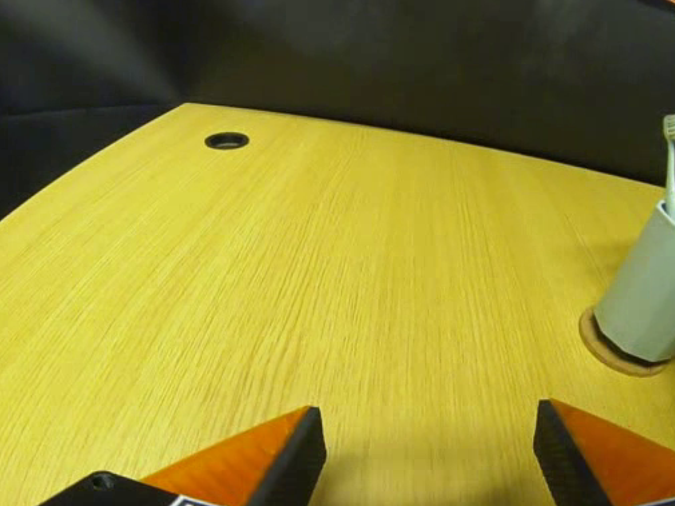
Input: What is the depth value of the coaster at (607, 351)? A rough figure will do. Tell me briefly.
Output: Roughly 25 centimetres.
Input: The spot at pixel (632, 466) or the spot at pixel (611, 425): which one is farther away from the camera? Tell me briefly.
Output: I think the spot at pixel (611, 425).
Input: Distance of the spot at pixel (284, 475) from camera < 7 centimetres? Write 1 for yes and 0 for no.
Output: 0
Input: What is the true 3D distance from the spot at pixel (443, 251) to the coaster at (607, 351)? A rough figure will do. Tell me briefly.
Output: Around 16 centimetres.
Input: How much distance lies between the spot at pixel (632, 466) and the spot at pixel (415, 285), point to point? A rough figure will do. Tell me briefly.
Output: About 23 centimetres.
